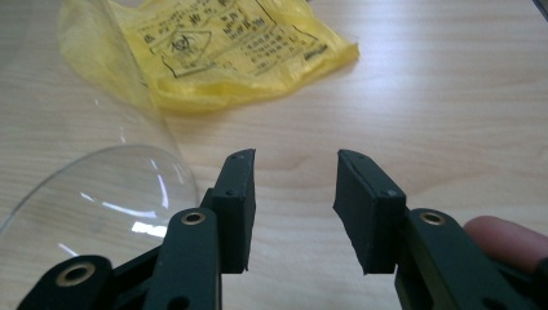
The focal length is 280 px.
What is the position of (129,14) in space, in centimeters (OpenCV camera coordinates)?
(-19.8, -19.3, 38.5)

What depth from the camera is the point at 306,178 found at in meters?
0.189

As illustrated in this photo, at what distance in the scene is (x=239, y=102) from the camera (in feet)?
0.790

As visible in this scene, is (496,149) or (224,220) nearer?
(224,220)

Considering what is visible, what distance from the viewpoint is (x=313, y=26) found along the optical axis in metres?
0.281

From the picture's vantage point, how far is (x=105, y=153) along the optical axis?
0.747 ft

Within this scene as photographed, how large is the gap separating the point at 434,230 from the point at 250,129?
172mm

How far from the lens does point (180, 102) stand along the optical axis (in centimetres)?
21.6

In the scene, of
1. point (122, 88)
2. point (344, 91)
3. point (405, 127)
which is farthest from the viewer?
point (122, 88)

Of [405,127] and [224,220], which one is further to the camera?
[405,127]

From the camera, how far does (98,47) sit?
343 mm

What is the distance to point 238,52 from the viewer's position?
285 mm

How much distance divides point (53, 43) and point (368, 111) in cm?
40.8

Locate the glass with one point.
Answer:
(97, 194)

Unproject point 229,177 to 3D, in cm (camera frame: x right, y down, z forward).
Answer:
(-1.3, 0.7, 8.5)

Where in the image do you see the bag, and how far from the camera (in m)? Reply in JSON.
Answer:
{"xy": [225, 52], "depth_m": 0.289}

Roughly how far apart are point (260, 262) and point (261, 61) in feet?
0.615

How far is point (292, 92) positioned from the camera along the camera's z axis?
9.61 inches
